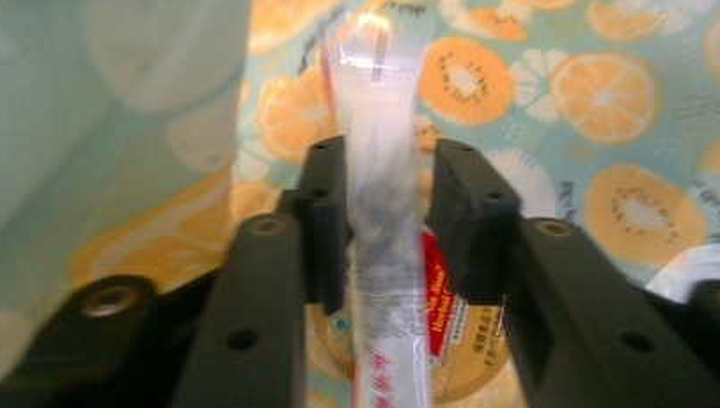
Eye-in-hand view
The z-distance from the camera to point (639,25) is 18.4 centimetres.
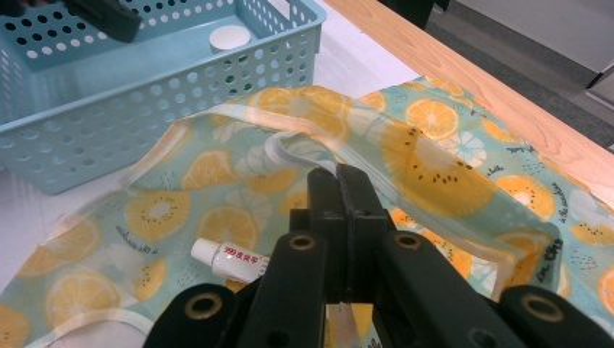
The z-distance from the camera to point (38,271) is 21.3 centimetres.
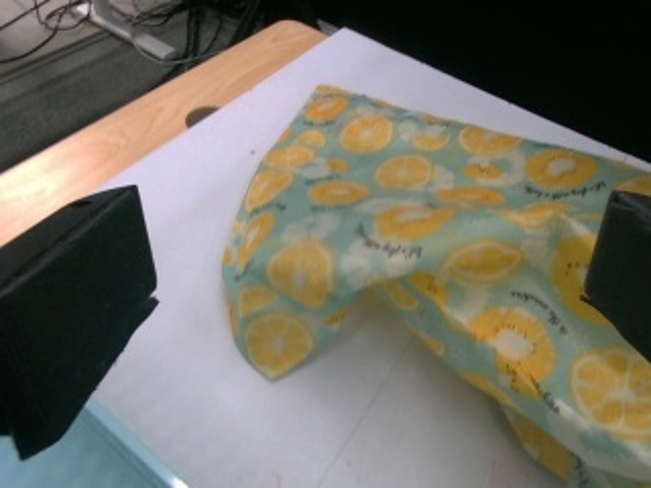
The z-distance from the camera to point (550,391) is 24.1 centimetres.
